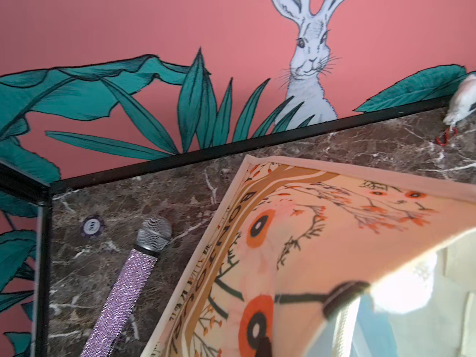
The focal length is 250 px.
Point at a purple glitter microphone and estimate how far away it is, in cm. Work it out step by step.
Position in the image: (111, 312)
Edges: (108, 296), (133, 309)
Size in pixels = √((133 - 108)² + (309 - 296)²) = 28 px
Physical size ≈ 4.0 cm
Depth = focal length × physical size / size in pixels = 250 × 4.0 / 28 = 35.7 cm
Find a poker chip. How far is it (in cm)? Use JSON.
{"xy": [92, 225], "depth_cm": 44.2}
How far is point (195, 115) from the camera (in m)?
0.430
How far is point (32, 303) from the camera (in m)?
0.444
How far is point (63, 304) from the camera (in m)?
0.403
